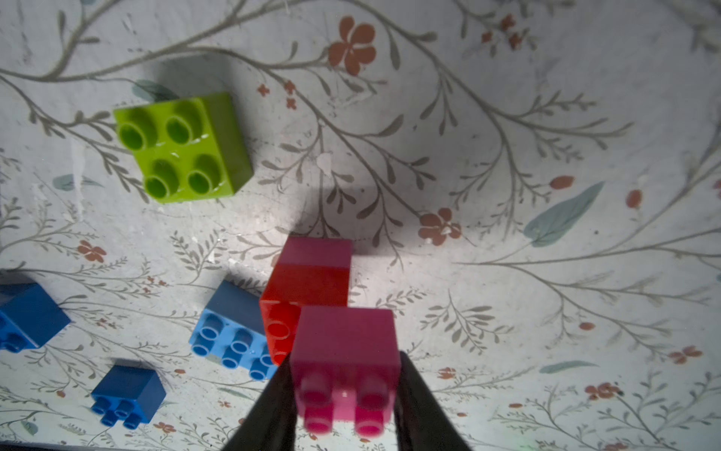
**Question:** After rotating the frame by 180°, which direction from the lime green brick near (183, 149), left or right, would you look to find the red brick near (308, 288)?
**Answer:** left

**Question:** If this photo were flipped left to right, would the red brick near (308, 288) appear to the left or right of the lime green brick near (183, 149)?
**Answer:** left

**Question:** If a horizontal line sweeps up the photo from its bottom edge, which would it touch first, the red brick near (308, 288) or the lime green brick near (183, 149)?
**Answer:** the red brick

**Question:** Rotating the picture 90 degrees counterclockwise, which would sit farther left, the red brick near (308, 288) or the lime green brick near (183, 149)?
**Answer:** the lime green brick

